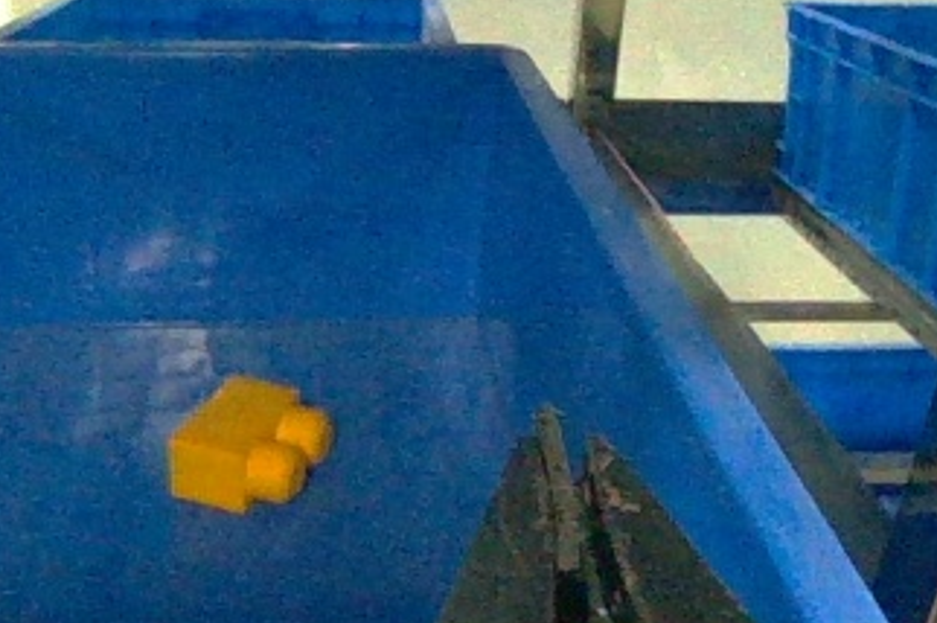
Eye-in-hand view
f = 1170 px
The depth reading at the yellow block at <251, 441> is 535 mm.
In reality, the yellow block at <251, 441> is 70 mm wide.
